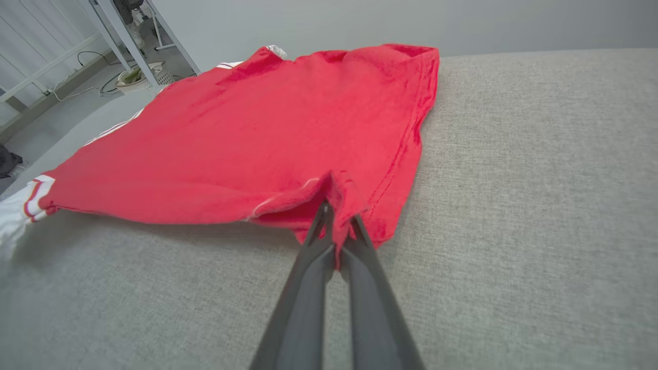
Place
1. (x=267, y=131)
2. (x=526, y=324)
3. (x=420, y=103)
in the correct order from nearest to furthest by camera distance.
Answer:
(x=526, y=324) → (x=420, y=103) → (x=267, y=131)

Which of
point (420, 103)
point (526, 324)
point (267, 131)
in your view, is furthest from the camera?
point (267, 131)

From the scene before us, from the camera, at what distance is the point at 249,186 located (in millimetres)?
190

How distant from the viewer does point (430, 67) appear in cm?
22.0

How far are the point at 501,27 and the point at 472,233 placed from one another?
416 mm

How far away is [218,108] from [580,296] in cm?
35.5

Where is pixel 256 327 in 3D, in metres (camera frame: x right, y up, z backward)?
(-0.041, -0.082, -0.143)

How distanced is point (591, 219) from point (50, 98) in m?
3.587

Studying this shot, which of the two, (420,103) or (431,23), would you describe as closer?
(420,103)

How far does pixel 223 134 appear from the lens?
0.855 feet

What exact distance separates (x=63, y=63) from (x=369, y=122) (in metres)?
3.446

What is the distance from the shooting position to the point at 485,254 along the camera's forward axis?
0.134 meters

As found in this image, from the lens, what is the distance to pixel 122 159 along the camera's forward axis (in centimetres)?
27.2

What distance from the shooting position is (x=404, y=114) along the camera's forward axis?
0.670 feet

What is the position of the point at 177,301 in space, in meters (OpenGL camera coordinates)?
(-0.101, -0.079, -0.167)

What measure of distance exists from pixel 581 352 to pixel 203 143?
30.4 cm

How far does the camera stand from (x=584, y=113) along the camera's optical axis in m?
0.175

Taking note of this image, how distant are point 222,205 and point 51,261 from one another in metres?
0.226

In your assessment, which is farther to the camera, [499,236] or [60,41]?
[60,41]

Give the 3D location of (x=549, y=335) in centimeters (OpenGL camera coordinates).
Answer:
(9.8, -6.7, -10.7)

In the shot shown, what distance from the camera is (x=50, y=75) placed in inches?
87.33

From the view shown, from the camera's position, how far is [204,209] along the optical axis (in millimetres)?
169
